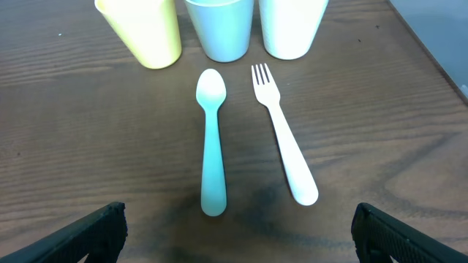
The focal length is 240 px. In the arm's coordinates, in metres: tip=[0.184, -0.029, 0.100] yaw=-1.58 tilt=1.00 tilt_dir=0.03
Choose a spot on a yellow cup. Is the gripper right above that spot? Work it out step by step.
Yellow cup: at (142, 19)
Spot straight below the gripper: (243, 245)
Offset right in the image ~ -0.093 m
Offset up in the image ~ 0.189 m
Image right, in the arm's axes = (cos(yaw), sin(yaw)) = (cos(-1.58), sin(-1.58)) = (-0.009, -1.000)
Image up, in the arm's axes = (-sin(yaw), cos(yaw)) = (1.000, -0.009)
Move = offset right * image right + offset up * image up = -0.093 * (-0.009, -1.000) + 0.189 * (1.000, -0.009) = (0.190, 0.091) m
Target = tip + move = (0.184, -0.029) + (0.190, 0.091) = (0.374, 0.062) m
Distance to move = sqrt(0.190**2 + 0.091**2) = 0.211 m
Lined up (within 0.02 m)? 0.211 >= 0.02, so no
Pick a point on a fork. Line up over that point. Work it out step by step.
Fork: at (303, 185)
Spot straight below the gripper: (243, 245)
Offset right in the image ~ 0.052 m
Offset up in the image ~ 0.045 m
Image right, in the arm's axes = (cos(yaw), sin(yaw)) = (cos(-1.58), sin(-1.58)) = (-0.009, -1.000)
Image up, in the arm's axes = (-sin(yaw), cos(yaw)) = (1.000, -0.009)
Move = offset right * image right + offset up * image up = 0.052 * (-0.009, -1.000) + 0.045 * (1.000, -0.009) = (0.045, -0.052) m
Target = tip + move = (0.184, -0.029) + (0.045, -0.052) = (0.229, -0.081) m
Distance to move = sqrt(0.045**2 + (-0.052)**2) = 0.069 m
Lined up already (within 0.02 m)? 0.069 >= 0.02, so no
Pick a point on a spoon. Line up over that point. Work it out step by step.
Spoon: at (210, 86)
Spot straight below the gripper: (243, 245)
Offset right in the image ~ -0.035 m
Offset up in the image ~ 0.159 m
Image right, in the arm's axes = (cos(yaw), sin(yaw)) = (cos(-1.58), sin(-1.58)) = (-0.009, -1.000)
Image up, in the arm's axes = (-sin(yaw), cos(yaw)) = (1.000, -0.009)
Move = offset right * image right + offset up * image up = -0.035 * (-0.009, -1.000) + 0.159 * (1.000, -0.009) = (0.159, 0.034) m
Target = tip + move = (0.184, -0.029) + (0.159, 0.034) = (0.343, 0.005) m
Distance to move = sqrt(0.159**2 + 0.034**2) = 0.163 m
Lined up already (within 0.02 m)? 0.163 >= 0.02, so no
